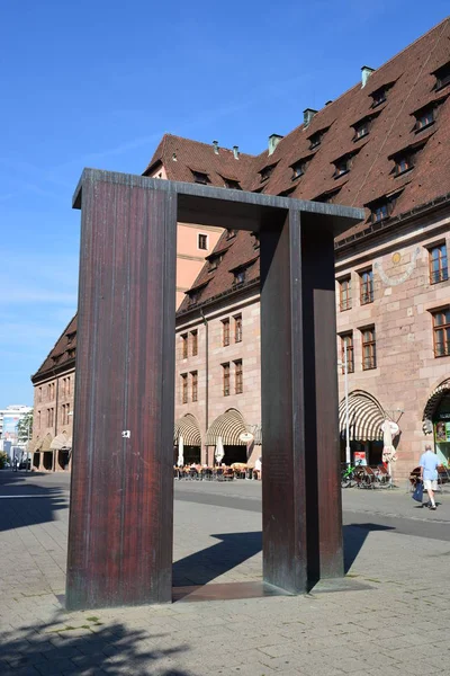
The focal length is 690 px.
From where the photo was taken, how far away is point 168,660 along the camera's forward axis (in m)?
4.74

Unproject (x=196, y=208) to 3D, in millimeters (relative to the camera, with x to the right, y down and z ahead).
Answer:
(-325, -1459, 7762)

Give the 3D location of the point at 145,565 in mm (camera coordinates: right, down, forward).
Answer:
(-765, 2185, 6605)

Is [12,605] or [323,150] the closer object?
[12,605]

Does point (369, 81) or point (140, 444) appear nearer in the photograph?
point (140, 444)

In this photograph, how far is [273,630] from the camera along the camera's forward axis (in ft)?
18.4

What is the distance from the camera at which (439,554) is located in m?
9.86

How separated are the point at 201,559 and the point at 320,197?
93.2 ft

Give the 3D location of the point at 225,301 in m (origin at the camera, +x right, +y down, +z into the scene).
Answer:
(0.03, -2.25, 42.22)

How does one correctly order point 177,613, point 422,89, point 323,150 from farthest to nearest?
1. point 323,150
2. point 422,89
3. point 177,613

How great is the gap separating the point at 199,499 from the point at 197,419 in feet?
76.0

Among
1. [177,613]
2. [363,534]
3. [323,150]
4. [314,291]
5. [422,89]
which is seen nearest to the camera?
[177,613]

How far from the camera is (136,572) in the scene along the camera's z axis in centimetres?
657

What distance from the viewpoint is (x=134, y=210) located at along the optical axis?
7211 mm

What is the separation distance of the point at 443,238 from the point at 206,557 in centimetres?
2043

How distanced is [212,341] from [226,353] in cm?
212

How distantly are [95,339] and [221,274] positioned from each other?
38.4m

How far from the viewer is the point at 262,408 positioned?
316 inches

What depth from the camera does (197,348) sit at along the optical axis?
45.9 meters

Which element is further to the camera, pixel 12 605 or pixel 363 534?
pixel 363 534

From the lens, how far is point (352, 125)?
37438mm

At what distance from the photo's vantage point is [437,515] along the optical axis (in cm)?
1588

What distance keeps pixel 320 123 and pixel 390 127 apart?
35.5ft
